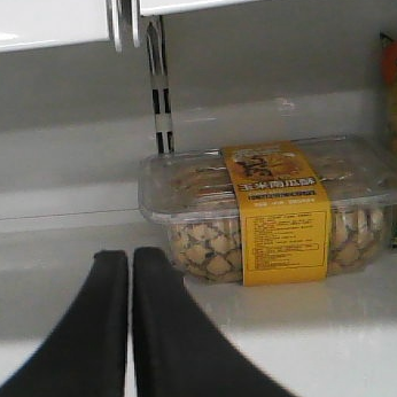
Input: With the gripper opened to 3.8in, will the yellow label at x=281, y=208 fit between the fingers? Yes or no?
Output: Yes.
